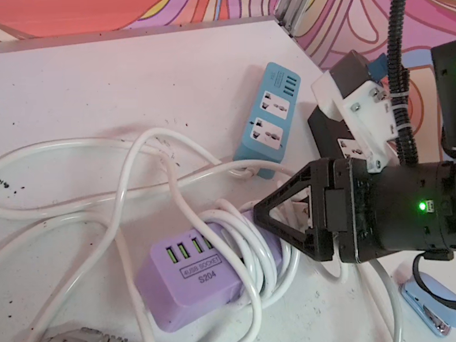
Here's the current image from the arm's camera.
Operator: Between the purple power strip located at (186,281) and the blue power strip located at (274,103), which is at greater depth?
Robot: The blue power strip is the farther one.
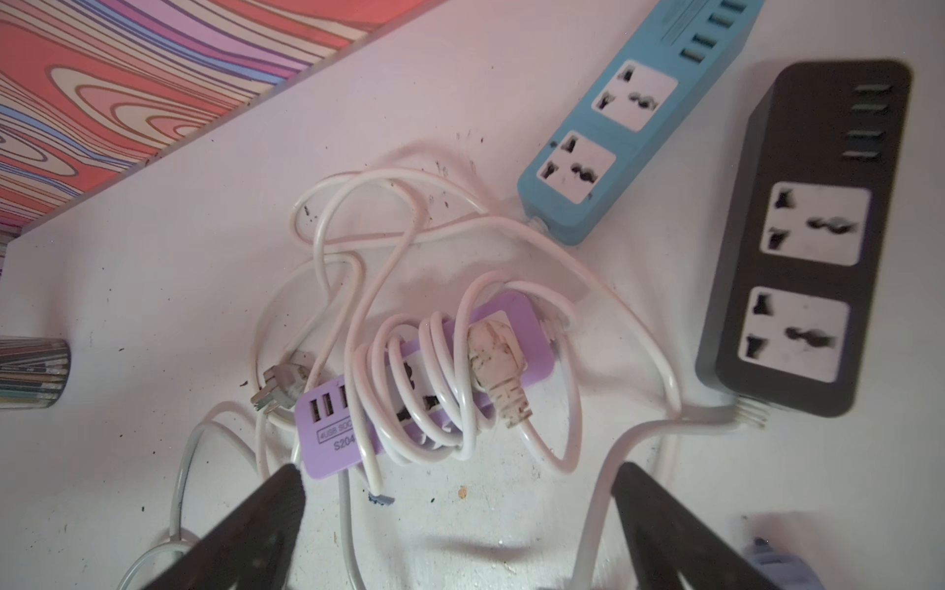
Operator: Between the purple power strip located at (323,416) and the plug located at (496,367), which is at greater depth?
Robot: The purple power strip is the farther one.
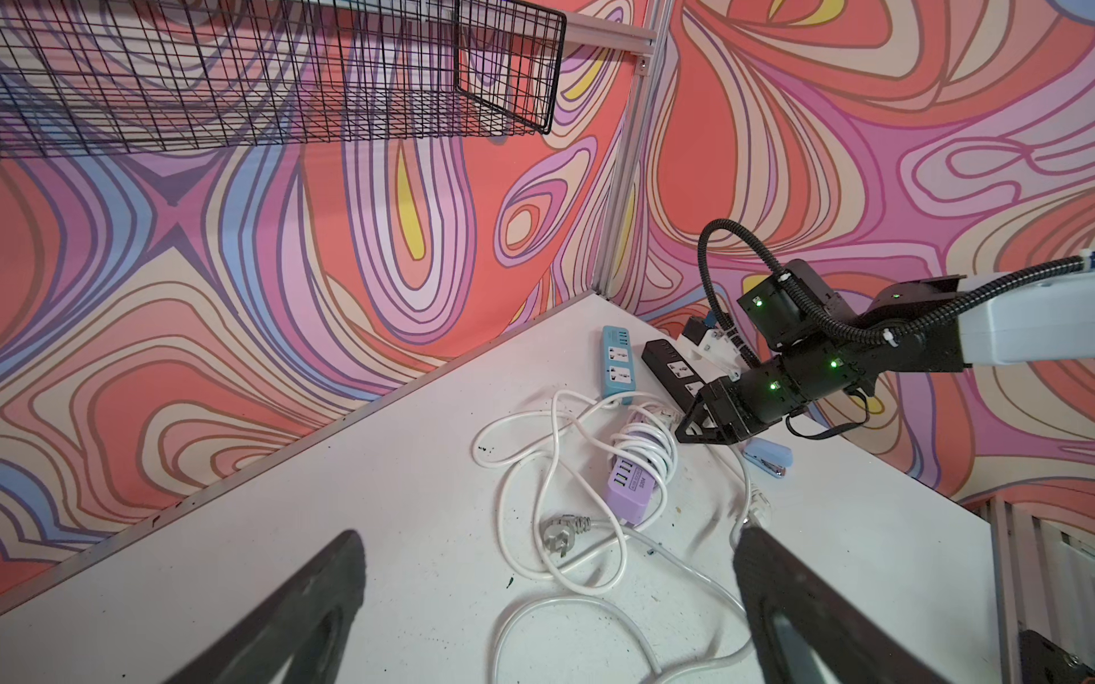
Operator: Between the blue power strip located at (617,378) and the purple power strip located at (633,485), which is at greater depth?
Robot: The blue power strip is the farther one.
